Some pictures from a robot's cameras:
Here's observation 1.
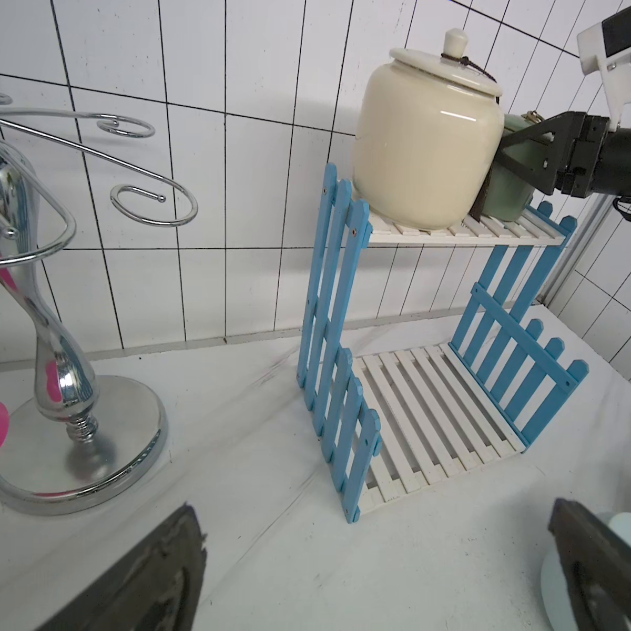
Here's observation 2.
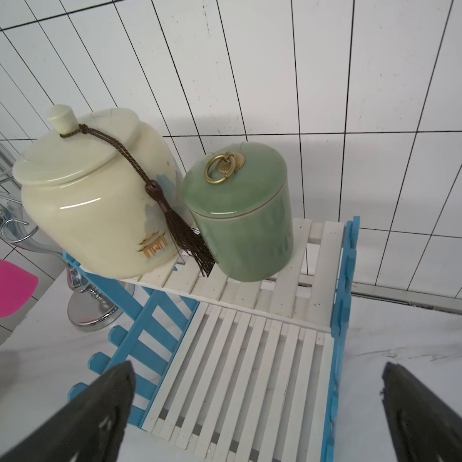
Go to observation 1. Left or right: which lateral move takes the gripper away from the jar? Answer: Left
